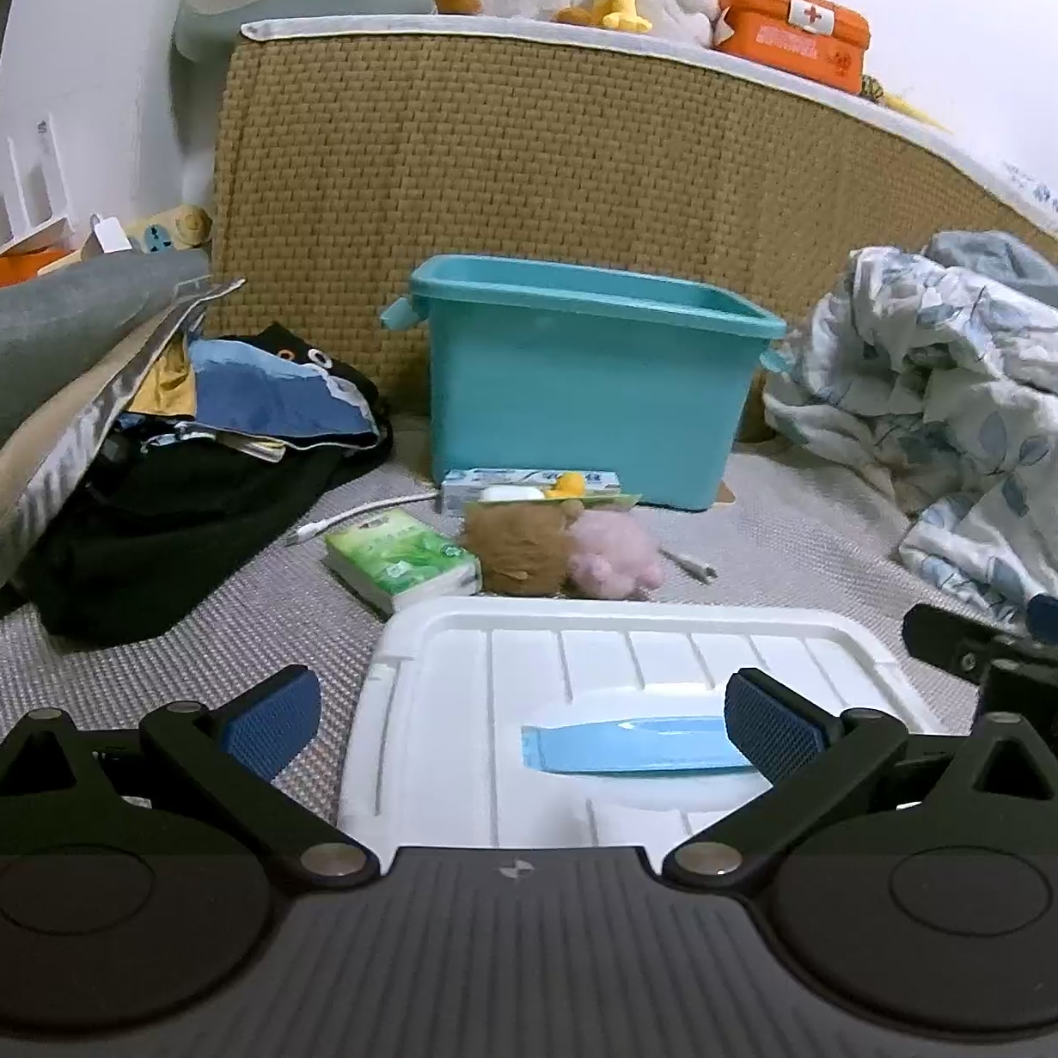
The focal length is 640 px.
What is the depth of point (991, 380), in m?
0.380
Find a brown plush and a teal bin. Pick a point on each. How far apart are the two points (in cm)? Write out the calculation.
Brown plush: pixel (518, 543), depth: about 34.2 cm
Teal bin: pixel (556, 365), depth: about 41.8 cm
Offset across the image: about 11.7 cm
Depth offset = 41.8 - 34.2 = 7.6 cm
Total distance = sqrt(offset across the image^2 + depth offset^2) = sqrt(11.7^2 + 7.6^2) = 14.0 cm
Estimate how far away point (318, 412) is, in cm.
46.6
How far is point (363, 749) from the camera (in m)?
0.218
